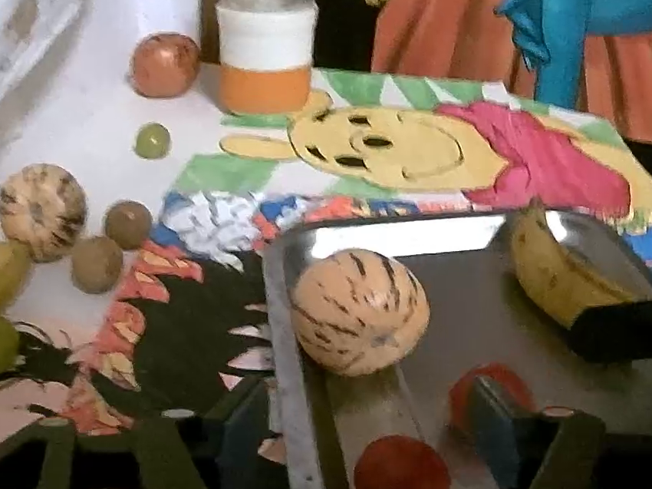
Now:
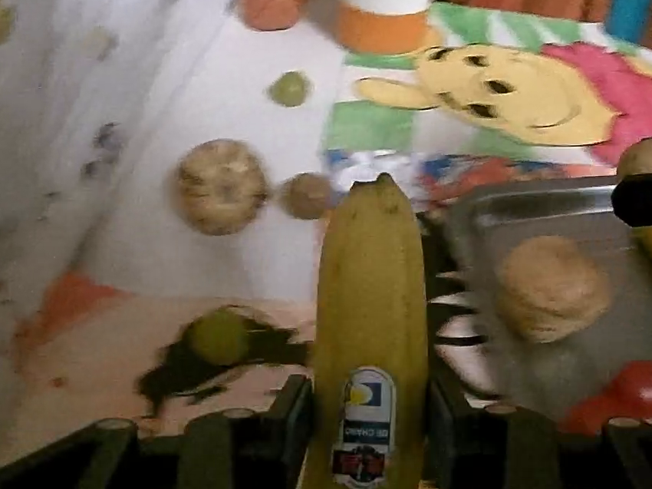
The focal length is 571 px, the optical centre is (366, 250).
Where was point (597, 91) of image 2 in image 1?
[490, 144]
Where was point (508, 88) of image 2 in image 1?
[386, 142]
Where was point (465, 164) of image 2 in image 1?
[307, 205]
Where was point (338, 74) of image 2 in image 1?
[210, 132]
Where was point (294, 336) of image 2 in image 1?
[69, 356]
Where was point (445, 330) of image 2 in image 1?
[237, 361]
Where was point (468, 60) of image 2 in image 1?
[350, 119]
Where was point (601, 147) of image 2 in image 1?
[480, 192]
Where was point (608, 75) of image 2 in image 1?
[507, 130]
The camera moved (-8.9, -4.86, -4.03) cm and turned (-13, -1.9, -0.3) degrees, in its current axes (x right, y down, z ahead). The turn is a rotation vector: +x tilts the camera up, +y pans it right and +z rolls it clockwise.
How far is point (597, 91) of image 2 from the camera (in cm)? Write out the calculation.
Same point in image 1: (490, 144)
Lens distortion: too large to triangulate
Depth ≈ 47.5 cm
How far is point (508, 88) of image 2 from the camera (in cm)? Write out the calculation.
Same point in image 1: (386, 142)
Lens distortion: too large to triangulate
Depth ≈ 46.2 cm
